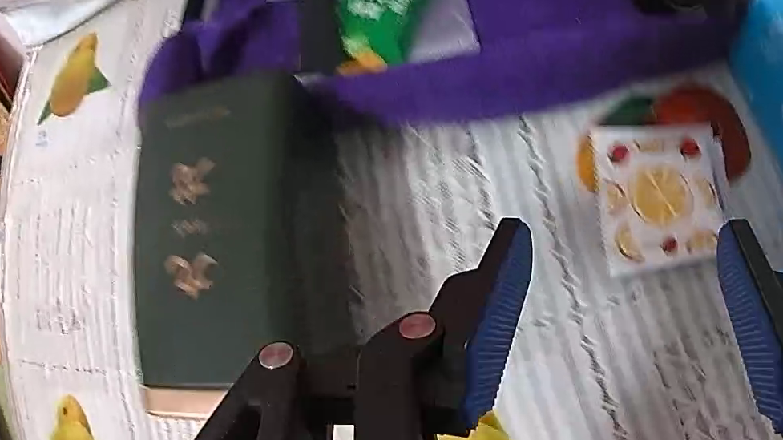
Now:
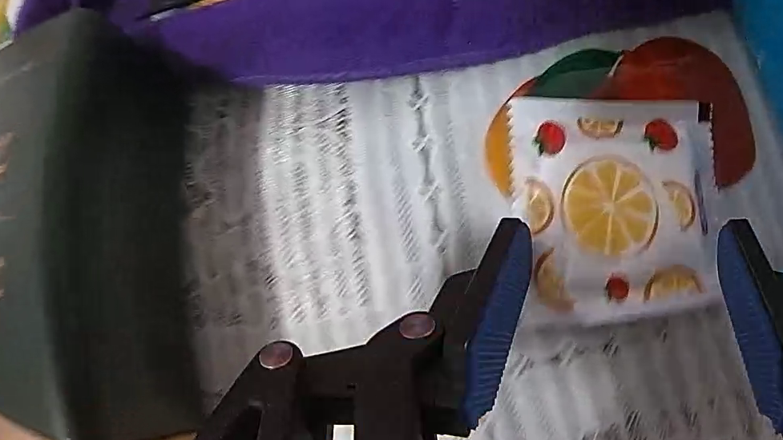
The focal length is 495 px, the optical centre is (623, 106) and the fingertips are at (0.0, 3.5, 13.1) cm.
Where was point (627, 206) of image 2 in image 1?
[672, 194]
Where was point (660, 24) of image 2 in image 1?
[682, 73]
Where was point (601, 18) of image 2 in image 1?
[643, 72]
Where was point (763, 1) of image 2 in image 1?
[749, 57]
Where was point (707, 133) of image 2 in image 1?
[718, 146]
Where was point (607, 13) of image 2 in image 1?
[648, 69]
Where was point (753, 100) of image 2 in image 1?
[747, 121]
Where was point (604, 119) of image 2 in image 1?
[652, 139]
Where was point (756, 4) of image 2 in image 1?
[745, 59]
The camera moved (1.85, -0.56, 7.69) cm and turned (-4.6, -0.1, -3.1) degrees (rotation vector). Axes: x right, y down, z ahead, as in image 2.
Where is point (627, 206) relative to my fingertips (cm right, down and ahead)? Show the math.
Same point in image 1: (672, 194)
Lens distortion: small
Corrected for the turn = (672, 194) rotated by (4.6, 0.1, 3.1) degrees = (669, 156)
Shift in y = 156 - 206 = -50 px
Pixels from centre = 156 - 106 = 50 px
Depth = (focal length × move down - pixels from centre × move ahead) / shift = (495 × (-0.56) - 50 × 7.69) / (-50) = (-277.2 - 384.5) / (-50) = -661.7 / (-50) = 13.2 cm
Right of the camera = (x - centre x) × depth / focal length = (627 - 623) × 13.2 / 495 = 0.1 cm
Down from the camera = (y - centre y) × depth / focal length = (206 - 106) × 13.2 / 495 = 2.7 cm
Offset = (right, down, depth) - fingertips = (0.1, 2.7, 13.2) - (0.0, 3.5, 13.1) = (0.1, -0.8, 0.1) cm
Between the fingers? yes
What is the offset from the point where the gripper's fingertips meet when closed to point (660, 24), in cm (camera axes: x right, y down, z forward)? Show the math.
Same point in image 1: (682, 73)
Lens distortion: small
Corrected for the turn = (682, 73) rotated by (4.6, 0.1, 3.1) degrees = (686, 36)
Shift in x = 686 - 660 = 26 px
Pixels from centre = 686 - 623 = 63 px
Depth = (focal length × move right - pixels from centre × move ahead) / shift = (495 × 1.85 - 63 × 7.69) / 26 = (915.75 - 484.47) / 26 = 431.28 / 26 = 16.6 cm
Right of the camera = (x - centre x) × depth / focal length = (660 - 623) × 16.6 / 495 = 1.2 cm
Down from the camera = (y - centre y) × depth / focal length = (24 - 106) × 16.6 / 495 = -2.7 cm
Offset = (right, down, depth) - fingertips = (1.2, -2.7, 16.6) - (0.0, 3.5, 13.1) = (1.2, -6.2, 3.5) cm
Between the fingers? no
